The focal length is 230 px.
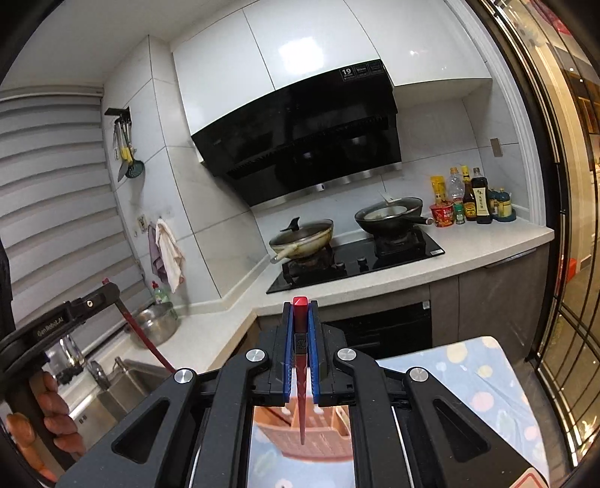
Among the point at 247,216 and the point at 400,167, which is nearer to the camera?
the point at 400,167

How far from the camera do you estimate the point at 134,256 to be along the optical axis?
0.997 meters

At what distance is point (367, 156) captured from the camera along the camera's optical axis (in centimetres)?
104.8

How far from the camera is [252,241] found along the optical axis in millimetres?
1314

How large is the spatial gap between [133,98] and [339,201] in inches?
49.40

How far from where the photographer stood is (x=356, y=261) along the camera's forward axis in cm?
100.1

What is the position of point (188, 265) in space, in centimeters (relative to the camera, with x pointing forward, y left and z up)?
(92.0, 48.5, -5.5)

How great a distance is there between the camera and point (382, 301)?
77.9 cm

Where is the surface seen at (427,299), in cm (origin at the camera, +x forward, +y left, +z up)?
(73.9, -45.4, -17.0)

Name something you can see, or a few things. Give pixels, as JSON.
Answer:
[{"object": "red chopstick", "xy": [301, 375]}]

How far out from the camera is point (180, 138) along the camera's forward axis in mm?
862

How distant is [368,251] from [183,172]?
0.907 m

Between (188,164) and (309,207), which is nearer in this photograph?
(188,164)

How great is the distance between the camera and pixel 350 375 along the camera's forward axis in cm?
6.9

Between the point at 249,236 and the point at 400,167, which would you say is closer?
the point at 400,167

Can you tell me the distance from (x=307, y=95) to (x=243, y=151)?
375 millimetres

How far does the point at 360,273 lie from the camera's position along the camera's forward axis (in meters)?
0.867

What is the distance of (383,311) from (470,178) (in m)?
0.795
